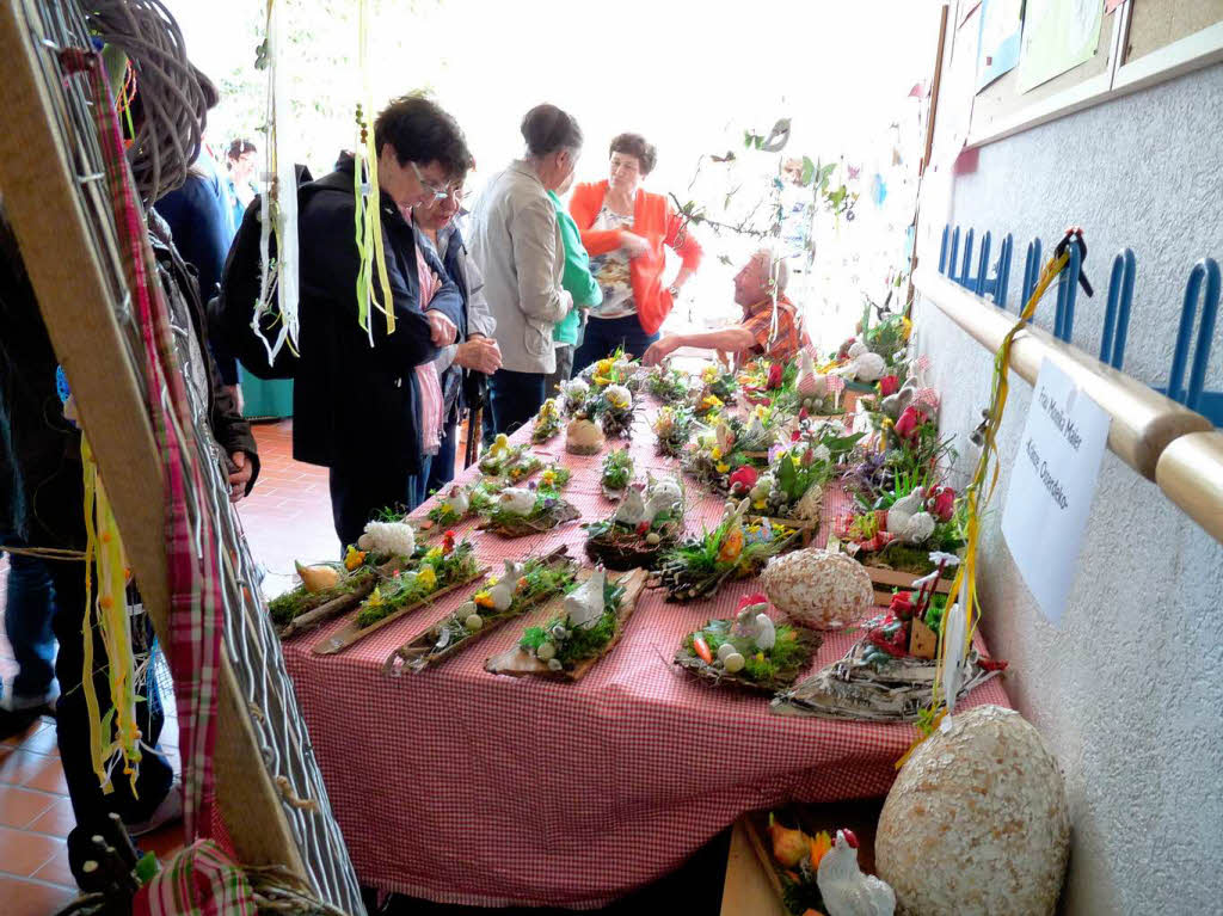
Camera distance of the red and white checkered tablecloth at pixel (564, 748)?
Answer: 207.3 centimetres
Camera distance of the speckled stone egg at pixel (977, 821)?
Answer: 164.0 centimetres
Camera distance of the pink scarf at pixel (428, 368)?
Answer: 327.4 centimetres
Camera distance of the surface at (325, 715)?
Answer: 216.3 centimetres
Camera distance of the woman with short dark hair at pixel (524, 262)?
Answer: 403.7 centimetres
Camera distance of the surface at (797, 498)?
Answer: 290.2 centimetres
